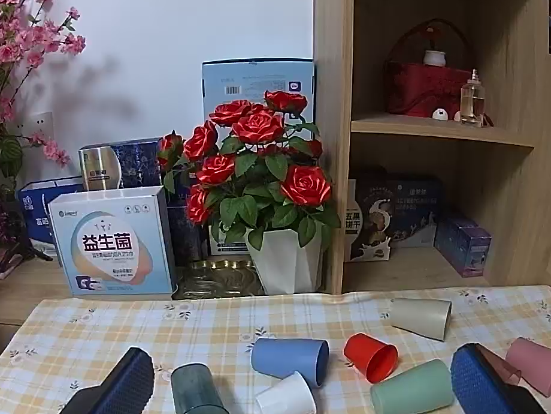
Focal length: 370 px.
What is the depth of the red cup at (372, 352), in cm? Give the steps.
True size ≈ 5.6 cm
Edge pixels: (357, 368), (384, 342)
Size in pixels = sqrt((384 - 357)^2 + (368 - 342)^2) = 37 px
Distance from the camera = focal length * true size / size in pixels = 370 * 5.6 / 37 = 56.0 cm
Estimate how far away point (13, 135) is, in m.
0.868
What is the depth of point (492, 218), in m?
0.836
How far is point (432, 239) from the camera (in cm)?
103.7
